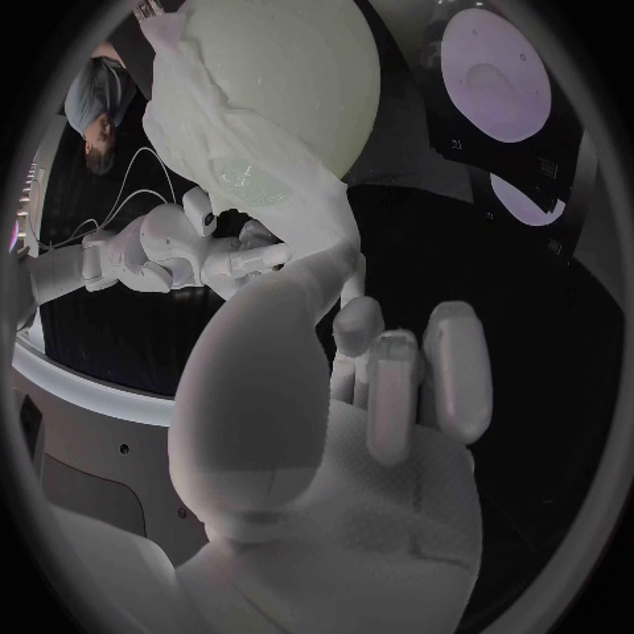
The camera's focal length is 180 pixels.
The spot at pixel 423,153 is how far from the spot at pixel 161,278? Use cm.
Just about 39.8 centimetres.
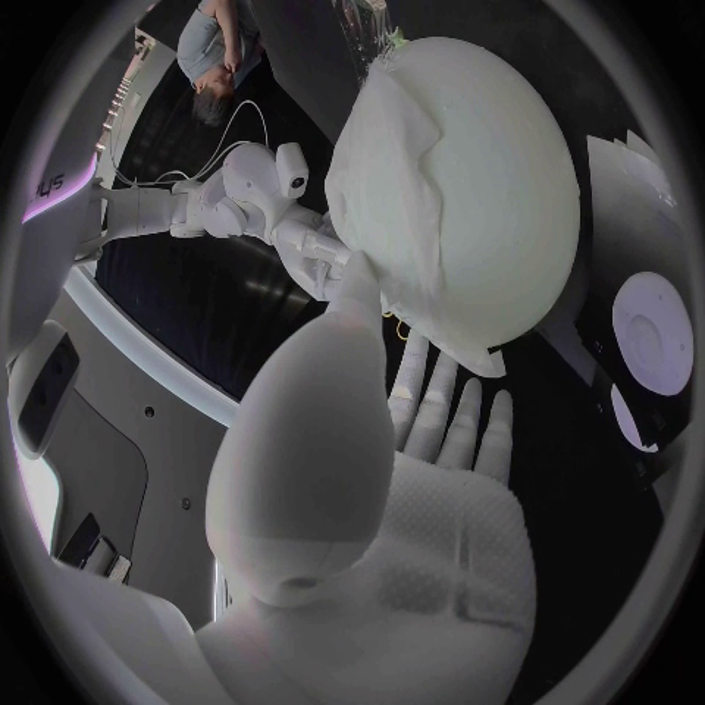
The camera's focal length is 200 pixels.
The spot at pixel 185,470 is how far from the spot at pixel 181,416? Use cm.
Just about 31.9 centimetres.
